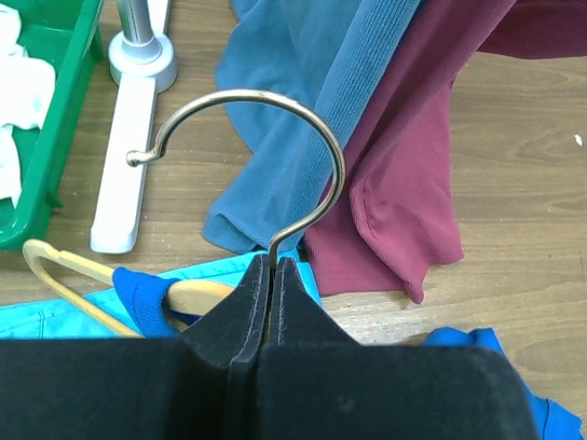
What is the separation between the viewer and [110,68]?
0.385m

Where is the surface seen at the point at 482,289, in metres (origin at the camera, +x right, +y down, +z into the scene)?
(0.168, 0.062, 0.373)

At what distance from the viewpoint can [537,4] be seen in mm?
197

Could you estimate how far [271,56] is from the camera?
400 millimetres

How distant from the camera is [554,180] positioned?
43.4cm

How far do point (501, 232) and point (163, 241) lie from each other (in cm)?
30.8

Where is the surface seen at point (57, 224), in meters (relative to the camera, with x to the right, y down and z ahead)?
(-0.187, 0.004, 0.333)

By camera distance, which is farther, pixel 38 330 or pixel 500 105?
pixel 500 105

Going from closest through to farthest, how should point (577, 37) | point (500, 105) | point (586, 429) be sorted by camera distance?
point (577, 37), point (586, 429), point (500, 105)

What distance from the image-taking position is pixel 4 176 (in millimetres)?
331

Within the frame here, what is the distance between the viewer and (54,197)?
0.313 m

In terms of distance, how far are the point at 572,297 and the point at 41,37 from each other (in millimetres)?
552

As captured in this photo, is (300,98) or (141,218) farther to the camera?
(300,98)

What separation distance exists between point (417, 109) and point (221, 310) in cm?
18.5

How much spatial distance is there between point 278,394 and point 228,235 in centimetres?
31.4

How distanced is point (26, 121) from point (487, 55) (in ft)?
1.590

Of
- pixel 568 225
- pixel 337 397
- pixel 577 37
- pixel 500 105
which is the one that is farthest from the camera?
pixel 500 105

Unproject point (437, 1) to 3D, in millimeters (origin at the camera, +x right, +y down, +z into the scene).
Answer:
(65, -98, 187)

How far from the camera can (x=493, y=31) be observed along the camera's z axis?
227mm

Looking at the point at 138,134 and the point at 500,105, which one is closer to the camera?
the point at 138,134

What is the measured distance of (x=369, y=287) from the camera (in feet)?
1.160

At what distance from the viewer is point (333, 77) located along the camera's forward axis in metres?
0.199

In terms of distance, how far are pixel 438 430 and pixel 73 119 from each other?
1.292ft
